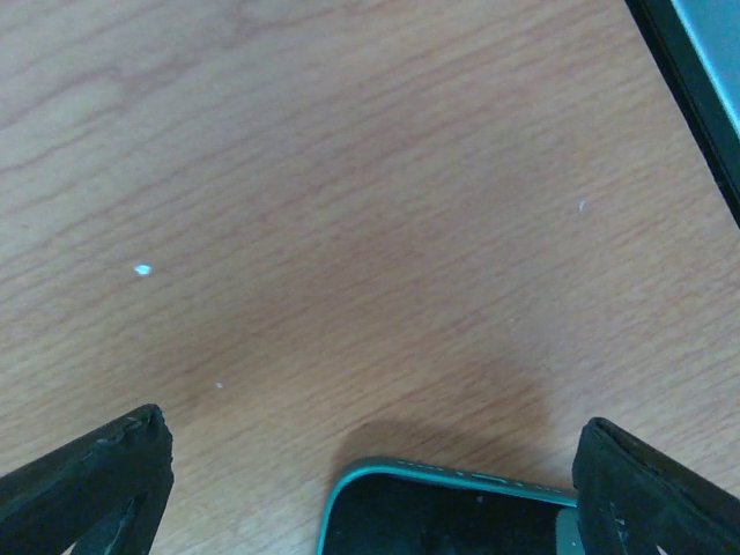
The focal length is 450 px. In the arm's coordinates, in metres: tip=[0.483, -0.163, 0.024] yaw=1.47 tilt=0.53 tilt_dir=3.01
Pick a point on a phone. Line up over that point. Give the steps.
Phone: at (389, 505)
Going straight down, the gripper lands at: (375, 415)
Error right in the picture ≈ 0.003 m
Error up in the picture ≈ -0.019 m
Picture right, in the arm's axes = (cos(yaw), sin(yaw)) = (cos(1.47), sin(1.47)) = (0.101, 0.995)
Picture up, in the arm's axes = (-sin(yaw), cos(yaw)) = (-0.995, 0.101)
Move = error right * picture right + error up * picture up = 0.003 * (0.101, 0.995) + (-0.019) * (-0.995, 0.101) = (0.019, 0.001) m
Goal = tip + move = (0.483, -0.163) + (0.019, 0.001) = (0.502, -0.162) m
Length of the move = sqrt(0.019^2 + 0.001^2) = 0.019 m
Lined up before the move (within 0.02 m)? 0.019 < 0.02, so yes
